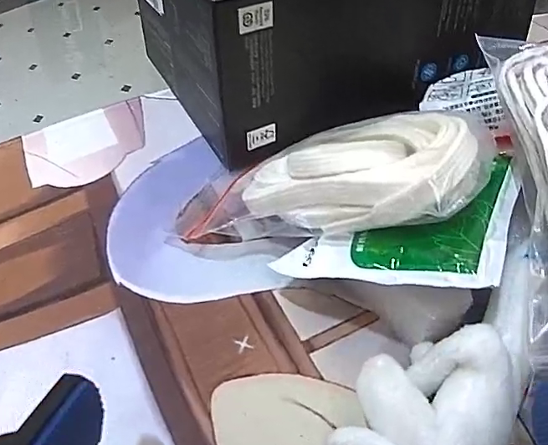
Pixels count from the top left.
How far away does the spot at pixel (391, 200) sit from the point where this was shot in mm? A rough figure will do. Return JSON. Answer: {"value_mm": 136}
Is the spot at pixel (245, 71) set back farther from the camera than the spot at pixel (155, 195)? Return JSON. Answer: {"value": false}
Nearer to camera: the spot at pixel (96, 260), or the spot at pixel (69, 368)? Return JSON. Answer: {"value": "spot at pixel (69, 368)"}
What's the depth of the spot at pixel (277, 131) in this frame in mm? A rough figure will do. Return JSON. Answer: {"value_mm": 205}
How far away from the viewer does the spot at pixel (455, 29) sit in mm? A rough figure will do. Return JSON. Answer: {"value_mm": 211}
